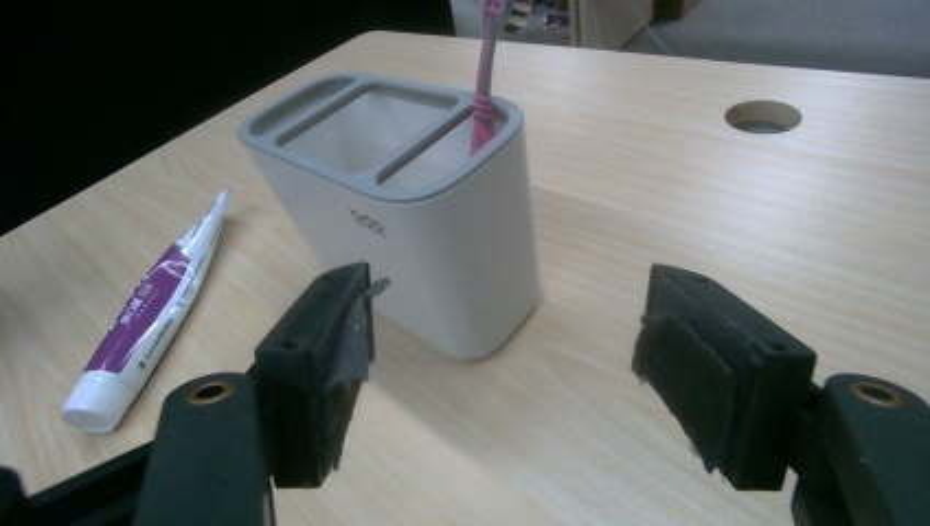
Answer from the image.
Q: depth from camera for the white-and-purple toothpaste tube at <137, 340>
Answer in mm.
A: From the lens, the white-and-purple toothpaste tube at <137, 340> is about 280 mm away.
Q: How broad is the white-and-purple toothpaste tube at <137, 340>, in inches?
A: Edge to edge, the white-and-purple toothpaste tube at <137, 340> spans 1.3 in.
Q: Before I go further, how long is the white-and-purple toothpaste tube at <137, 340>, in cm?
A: The length of the white-and-purple toothpaste tube at <137, 340> is about 18.7 cm.
